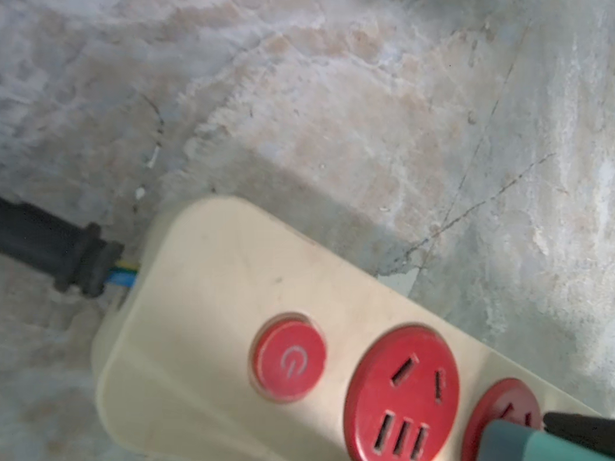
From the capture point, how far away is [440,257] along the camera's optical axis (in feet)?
0.468

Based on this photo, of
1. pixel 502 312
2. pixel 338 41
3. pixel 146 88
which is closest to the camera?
pixel 146 88

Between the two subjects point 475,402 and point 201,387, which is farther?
point 475,402

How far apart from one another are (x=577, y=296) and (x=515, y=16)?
127 mm

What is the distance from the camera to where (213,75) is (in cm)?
10.5

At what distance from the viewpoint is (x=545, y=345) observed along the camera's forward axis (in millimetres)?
174

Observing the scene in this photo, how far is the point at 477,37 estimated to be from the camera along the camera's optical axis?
149 millimetres

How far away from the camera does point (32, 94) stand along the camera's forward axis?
0.089 m

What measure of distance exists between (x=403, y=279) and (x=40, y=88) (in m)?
0.109

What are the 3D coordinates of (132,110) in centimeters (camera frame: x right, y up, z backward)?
(-3.9, 2.5, -9.7)

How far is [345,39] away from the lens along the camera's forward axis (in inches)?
4.83

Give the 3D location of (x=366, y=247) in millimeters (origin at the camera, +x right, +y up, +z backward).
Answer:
(20, -6, -128)

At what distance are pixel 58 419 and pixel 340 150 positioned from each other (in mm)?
96

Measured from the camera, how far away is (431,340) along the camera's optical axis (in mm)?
96

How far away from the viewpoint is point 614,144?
0.198 m

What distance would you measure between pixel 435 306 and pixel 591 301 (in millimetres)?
114

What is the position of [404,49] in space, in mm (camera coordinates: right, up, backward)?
(33, 55, -133)

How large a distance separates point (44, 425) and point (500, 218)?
16.0 cm

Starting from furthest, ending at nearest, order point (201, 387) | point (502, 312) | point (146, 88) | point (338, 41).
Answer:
point (502, 312)
point (338, 41)
point (146, 88)
point (201, 387)

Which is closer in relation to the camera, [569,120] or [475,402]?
[475,402]

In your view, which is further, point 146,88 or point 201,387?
point 146,88

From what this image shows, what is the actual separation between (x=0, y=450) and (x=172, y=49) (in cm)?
9.1

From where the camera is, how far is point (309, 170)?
0.117m
